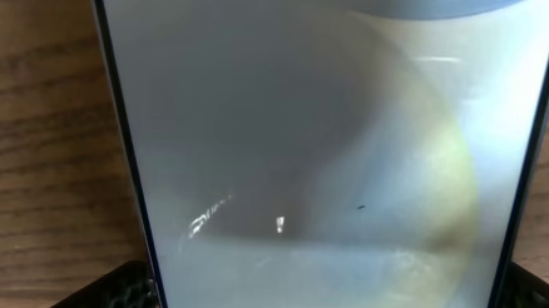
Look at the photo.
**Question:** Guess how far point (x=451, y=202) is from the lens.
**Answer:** 2.9in, roughly.

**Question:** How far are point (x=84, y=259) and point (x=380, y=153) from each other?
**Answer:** It's about 3.0in.

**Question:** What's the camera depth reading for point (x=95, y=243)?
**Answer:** Close to 3.9in.

